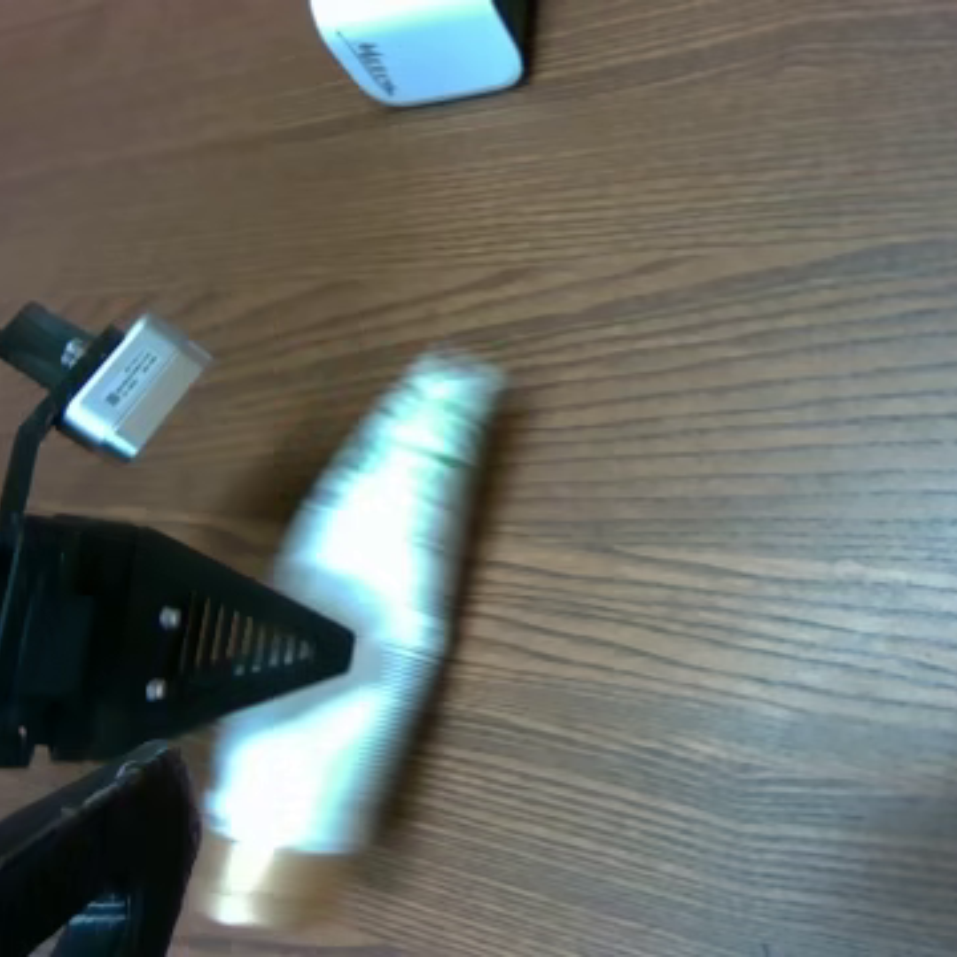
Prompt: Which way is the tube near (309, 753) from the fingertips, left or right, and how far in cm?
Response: 13 cm left

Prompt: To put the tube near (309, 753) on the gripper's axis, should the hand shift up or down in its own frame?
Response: down

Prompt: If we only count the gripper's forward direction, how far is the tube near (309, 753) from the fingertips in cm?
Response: 21 cm

